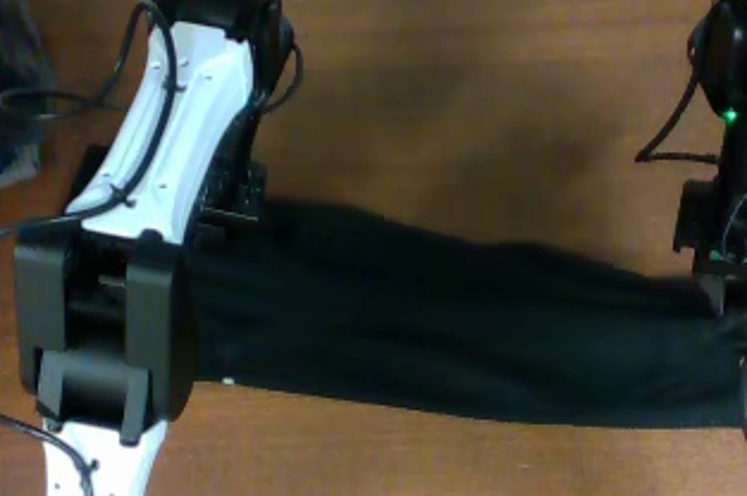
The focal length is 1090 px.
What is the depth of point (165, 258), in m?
0.597
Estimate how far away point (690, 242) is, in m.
0.750
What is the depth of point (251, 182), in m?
0.882
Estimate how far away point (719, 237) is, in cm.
75.1
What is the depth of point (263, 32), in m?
0.737
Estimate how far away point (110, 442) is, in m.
0.643
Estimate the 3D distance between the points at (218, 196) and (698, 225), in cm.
36.1
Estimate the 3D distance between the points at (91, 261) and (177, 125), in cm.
9.7
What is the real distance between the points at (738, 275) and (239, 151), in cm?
37.3
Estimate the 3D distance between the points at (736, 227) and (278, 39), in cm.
34.2
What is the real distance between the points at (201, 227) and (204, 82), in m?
0.204
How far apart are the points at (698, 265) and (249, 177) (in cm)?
35.8
